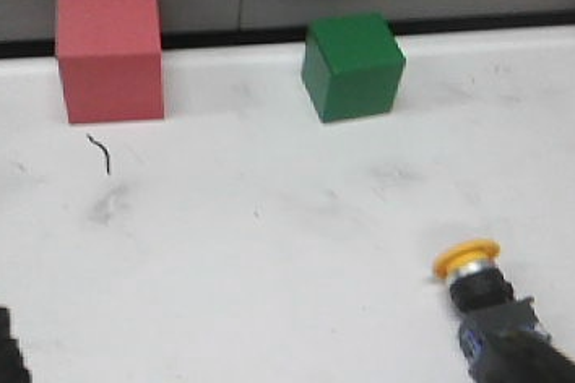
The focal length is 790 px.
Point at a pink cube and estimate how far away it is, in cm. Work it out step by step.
Pixel: (109, 33)
Endpoints: (57, 56), (160, 52)
Size in pixels = sqrt((160 - 57)^2 + (56 - 52)^2) = 103 px
Physical size: about 5.7 cm
Distance = focal length * physical size / size in pixels = 790 * 5.7 / 103 = 43.7 cm
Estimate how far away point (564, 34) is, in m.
0.583
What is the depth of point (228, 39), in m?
0.559
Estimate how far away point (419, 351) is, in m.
0.420
